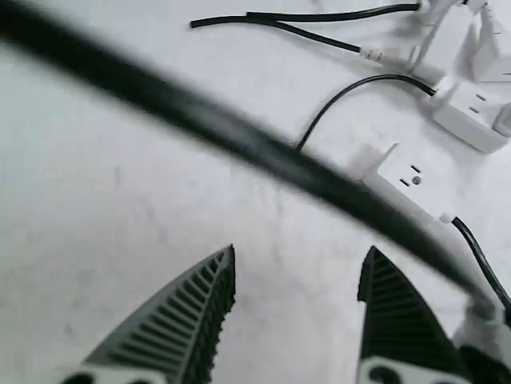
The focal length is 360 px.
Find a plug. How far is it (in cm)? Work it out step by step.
Pixel: (403, 179)
Edges: (380, 160), (453, 217)
Span in the image = sqrt((453 - 380)^2 + (217 - 160)^2) = 93 px
Real span ≈ 5.3 cm
Distance from the camera = focal length * real span / span in the image = 360 * 5.3 / 93 = 20.5 cm
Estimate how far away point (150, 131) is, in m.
0.21
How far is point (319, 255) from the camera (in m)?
0.20
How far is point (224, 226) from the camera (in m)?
0.20
